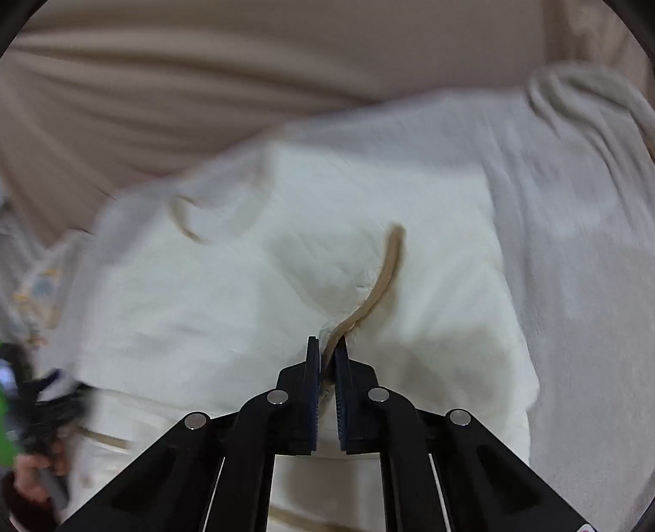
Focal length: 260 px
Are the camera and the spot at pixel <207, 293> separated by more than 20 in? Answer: no
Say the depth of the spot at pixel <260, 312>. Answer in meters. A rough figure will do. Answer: 0.19 m
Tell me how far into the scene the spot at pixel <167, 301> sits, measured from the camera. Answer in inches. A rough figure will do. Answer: 9 in
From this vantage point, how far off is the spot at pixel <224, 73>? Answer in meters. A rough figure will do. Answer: 0.31 m
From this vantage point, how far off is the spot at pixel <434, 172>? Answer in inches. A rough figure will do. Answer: 10 in
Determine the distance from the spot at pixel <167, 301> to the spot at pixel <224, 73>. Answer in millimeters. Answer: 348 mm
